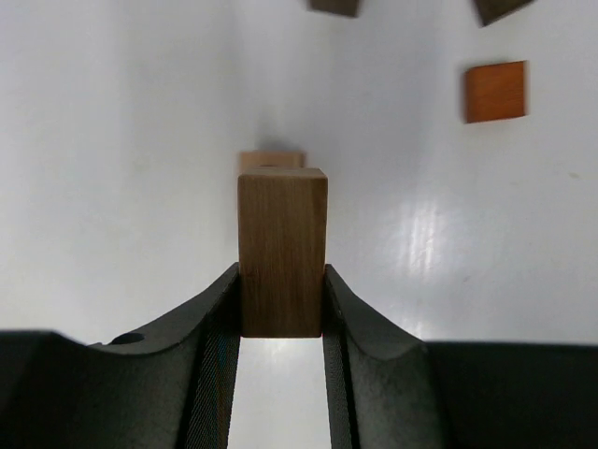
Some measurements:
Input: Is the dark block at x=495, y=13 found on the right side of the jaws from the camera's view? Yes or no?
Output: Yes.
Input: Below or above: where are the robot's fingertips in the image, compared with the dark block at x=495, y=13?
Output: Below.
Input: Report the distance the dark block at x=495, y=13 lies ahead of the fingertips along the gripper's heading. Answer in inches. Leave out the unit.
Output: 5.3
